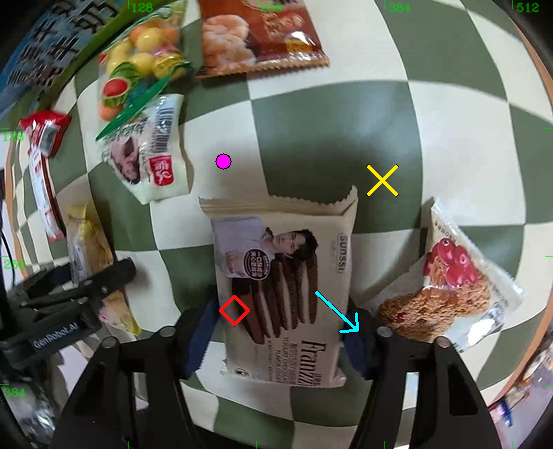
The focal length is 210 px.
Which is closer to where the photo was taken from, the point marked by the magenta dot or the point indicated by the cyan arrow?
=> point indicated by the cyan arrow
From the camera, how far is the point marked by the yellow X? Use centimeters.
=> 8.3
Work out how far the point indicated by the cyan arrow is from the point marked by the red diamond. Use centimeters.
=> 5.5
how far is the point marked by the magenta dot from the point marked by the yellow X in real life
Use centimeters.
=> 7.4
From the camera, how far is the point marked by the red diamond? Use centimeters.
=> 9.4
